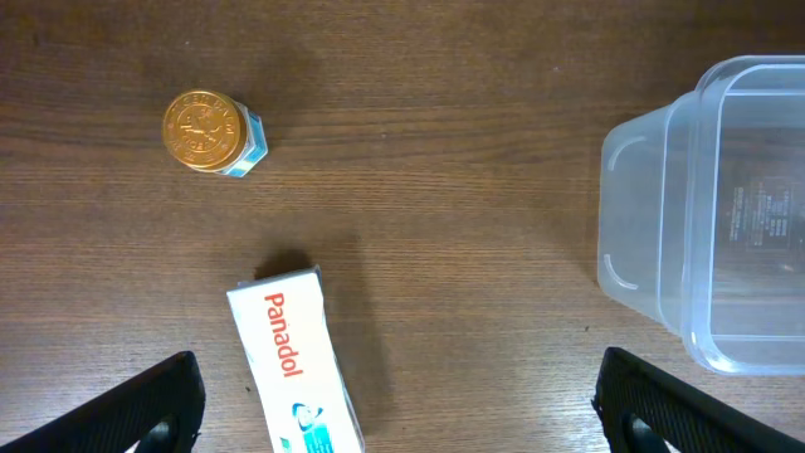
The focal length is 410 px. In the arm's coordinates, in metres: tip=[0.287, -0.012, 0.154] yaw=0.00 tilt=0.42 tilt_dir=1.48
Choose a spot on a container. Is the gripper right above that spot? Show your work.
Container: at (702, 225)
Where the gripper would land: (392, 271)
Offset right in the image ≈ 0.127 m
Offset up in the image ≈ 0.034 m
Image right, in the arm's axes = (cos(yaw), sin(yaw)) = (cos(0.00), sin(0.00)) = (1.000, 0.000)
Image up, in the arm's axes = (-sin(yaw), cos(yaw)) = (0.000, 1.000)
Move = offset right * image right + offset up * image up = 0.127 * (1.000, 0.000) + 0.034 * (0.000, 1.000) = (0.127, 0.034) m
Goal = tip + move = (0.287, -0.012) + (0.127, 0.034) = (0.414, 0.022) m
Distance to move = sqrt(0.127^2 + 0.034^2) = 0.131 m
Lined up (within 0.02 m)? 0.131 >= 0.02, so no
